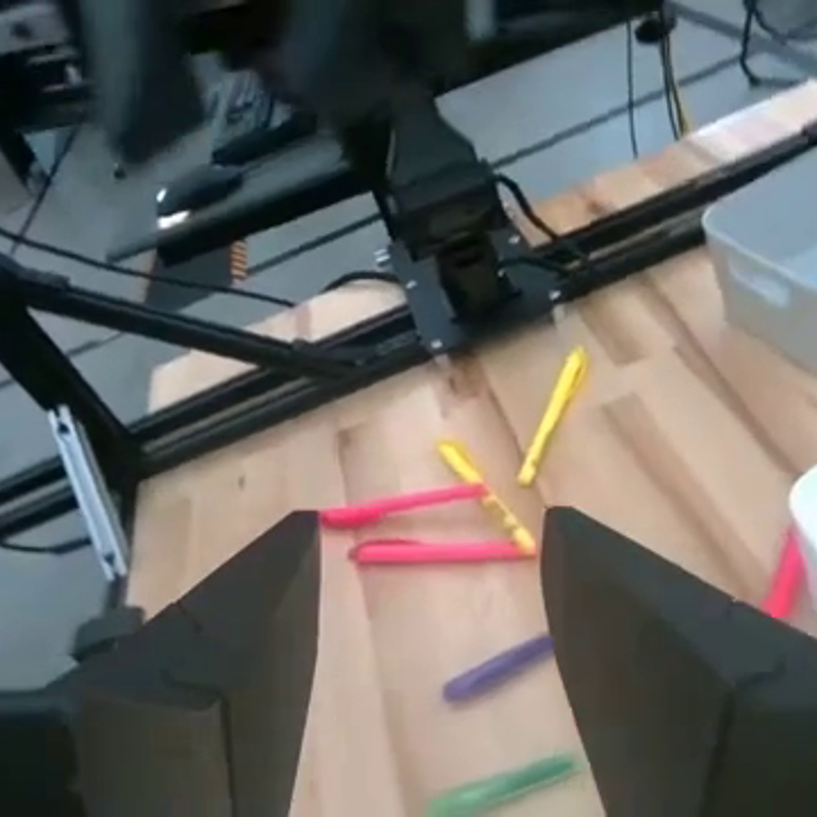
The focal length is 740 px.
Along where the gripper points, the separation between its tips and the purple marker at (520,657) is 25.3 centimeters.
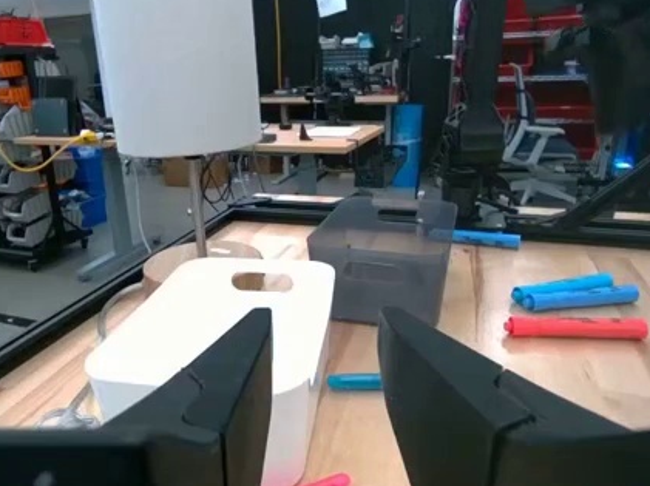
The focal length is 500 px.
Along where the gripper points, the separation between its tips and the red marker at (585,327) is 30.5 centimeters.
